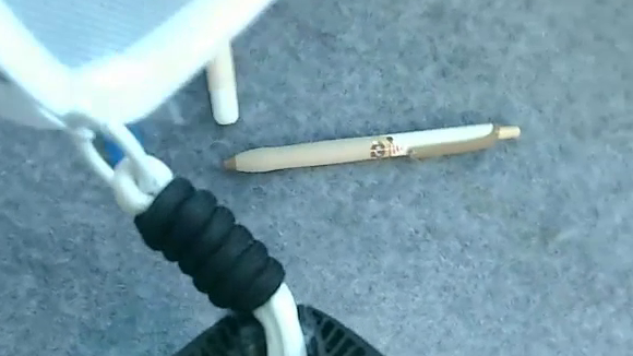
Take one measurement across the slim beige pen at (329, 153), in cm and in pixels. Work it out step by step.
Physical size ~ 14.8 cm
Edge pixels: (224, 164), (520, 134)
Apparent size = sqrt((520 - 224)**2 + (164 - 134)**2) = 298 px
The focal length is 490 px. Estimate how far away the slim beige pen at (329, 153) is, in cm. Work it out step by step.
Distance from the camera = focal length * physical size / apparent size = 490 * 14.8 / 298 = 24.3 cm
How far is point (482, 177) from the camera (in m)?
0.253
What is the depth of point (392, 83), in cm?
24.1
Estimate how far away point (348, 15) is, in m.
0.234
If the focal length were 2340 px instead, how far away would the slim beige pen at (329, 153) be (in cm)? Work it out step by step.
Distance from the camera = focal length * physical size / apparent size = 2340 * 14.8 / 298 = 116.2 cm
